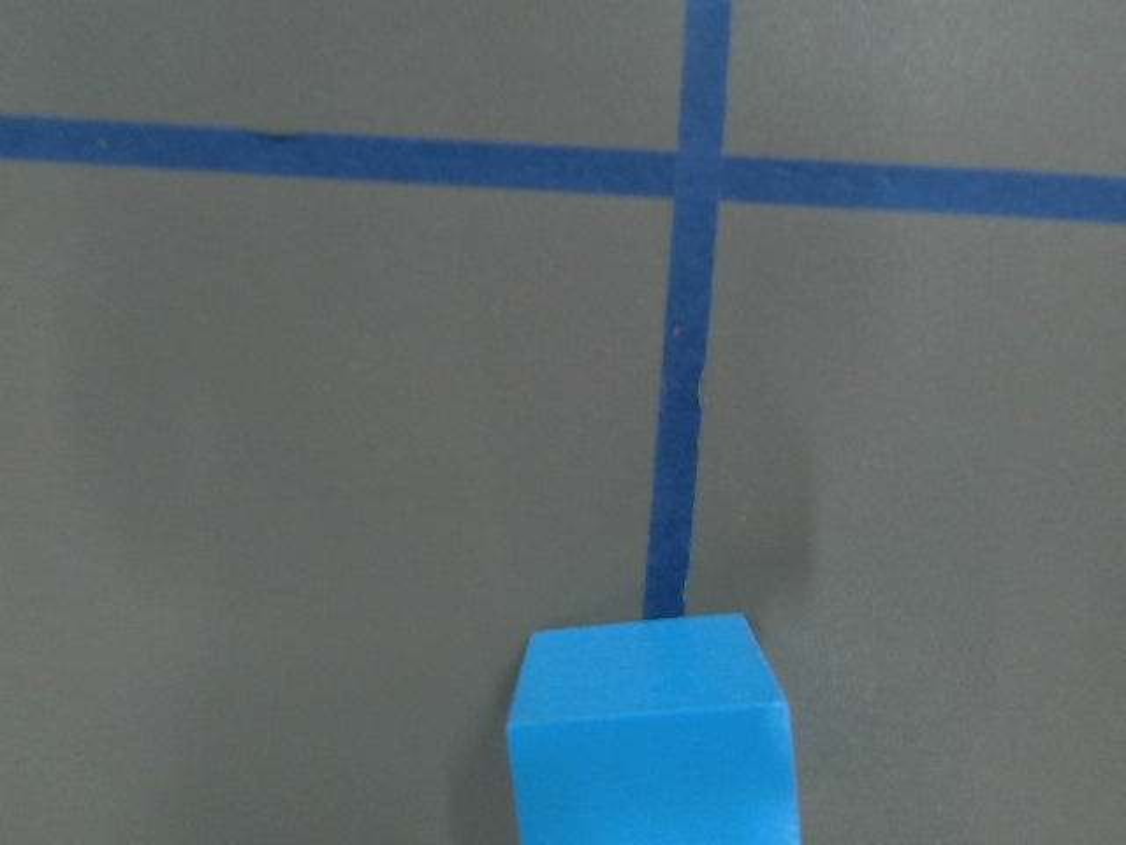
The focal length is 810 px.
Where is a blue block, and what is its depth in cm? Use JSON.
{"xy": [650, 729], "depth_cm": 12.9}
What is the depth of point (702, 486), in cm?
18.3
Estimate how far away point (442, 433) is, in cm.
18.5
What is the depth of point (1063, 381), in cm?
17.7
